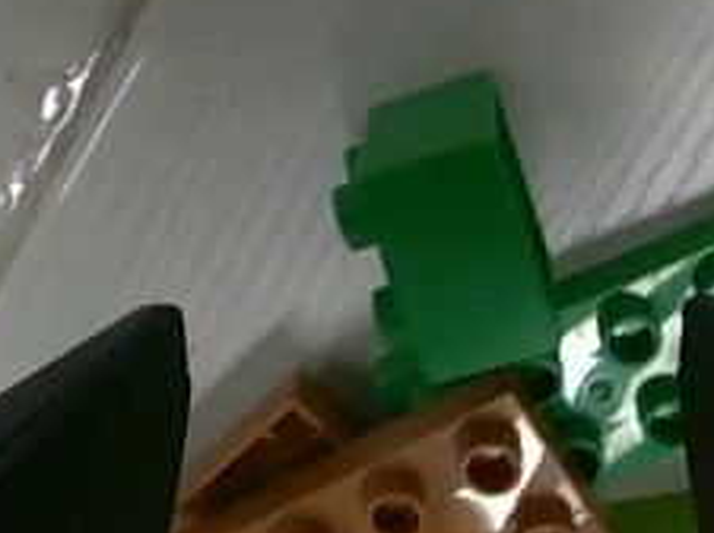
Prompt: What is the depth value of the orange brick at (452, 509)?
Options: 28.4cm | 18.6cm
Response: 18.6cm

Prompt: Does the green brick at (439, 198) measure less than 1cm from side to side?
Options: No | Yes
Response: No

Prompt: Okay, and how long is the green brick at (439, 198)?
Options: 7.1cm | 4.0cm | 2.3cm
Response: 4.0cm

